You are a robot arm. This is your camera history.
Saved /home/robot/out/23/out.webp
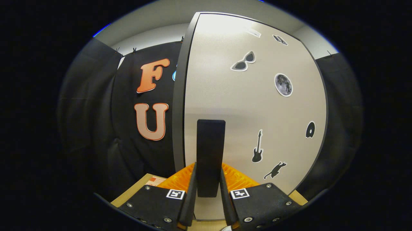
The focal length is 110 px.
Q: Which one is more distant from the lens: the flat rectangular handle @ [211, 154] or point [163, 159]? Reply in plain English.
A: Farther: point [163, 159]
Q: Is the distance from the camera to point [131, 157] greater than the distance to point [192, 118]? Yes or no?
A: Yes.
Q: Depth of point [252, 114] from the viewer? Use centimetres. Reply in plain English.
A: I'd say 15.1 cm.
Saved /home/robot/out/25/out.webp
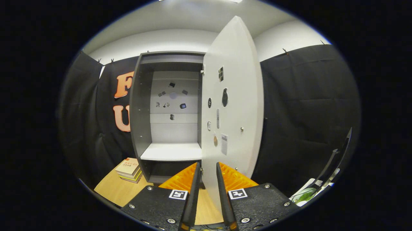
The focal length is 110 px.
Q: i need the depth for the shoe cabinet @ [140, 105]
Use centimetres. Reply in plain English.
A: It's roughly 48.0 cm from the lens.
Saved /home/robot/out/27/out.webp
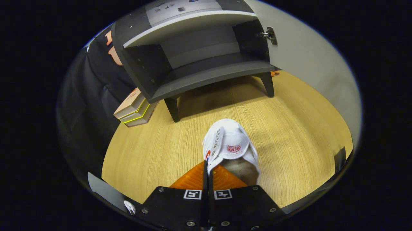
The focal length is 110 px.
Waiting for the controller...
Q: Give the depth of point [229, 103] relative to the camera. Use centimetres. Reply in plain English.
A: Maybe 32.0 cm.
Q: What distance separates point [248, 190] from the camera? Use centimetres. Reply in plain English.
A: Depth: 6.3 cm.
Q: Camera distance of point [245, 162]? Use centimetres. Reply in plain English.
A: I'd estimate 17.8 cm.
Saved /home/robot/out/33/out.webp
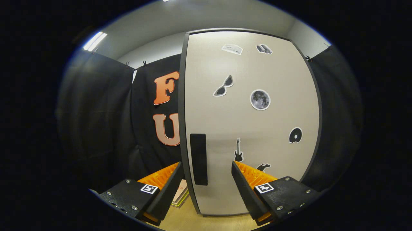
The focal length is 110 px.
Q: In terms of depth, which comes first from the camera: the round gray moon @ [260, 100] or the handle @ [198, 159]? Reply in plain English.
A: The closer one is the round gray moon.
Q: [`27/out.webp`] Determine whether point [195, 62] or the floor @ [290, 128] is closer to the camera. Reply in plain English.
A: The floor @ [290, 128], it seems.
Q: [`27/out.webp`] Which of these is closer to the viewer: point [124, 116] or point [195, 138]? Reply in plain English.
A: Point [195, 138] sits closer.
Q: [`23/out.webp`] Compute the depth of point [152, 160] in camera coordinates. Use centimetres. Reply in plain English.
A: 73.9 cm or so.
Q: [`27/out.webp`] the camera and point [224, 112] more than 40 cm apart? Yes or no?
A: No.
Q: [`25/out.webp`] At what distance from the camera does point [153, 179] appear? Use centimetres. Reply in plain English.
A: It's 47.2 cm away.
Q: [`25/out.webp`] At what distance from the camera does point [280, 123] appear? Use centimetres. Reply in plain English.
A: 88.4 cm or so.
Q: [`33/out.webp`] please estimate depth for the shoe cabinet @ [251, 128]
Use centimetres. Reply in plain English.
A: I'd estimate 19.1 cm.
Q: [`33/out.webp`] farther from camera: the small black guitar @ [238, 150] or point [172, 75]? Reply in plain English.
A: I'd go with point [172, 75].
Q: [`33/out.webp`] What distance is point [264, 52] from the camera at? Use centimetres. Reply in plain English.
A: 17.3 cm, roughly.
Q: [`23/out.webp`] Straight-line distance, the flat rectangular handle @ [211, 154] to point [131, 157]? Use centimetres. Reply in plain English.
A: ~99.8 cm
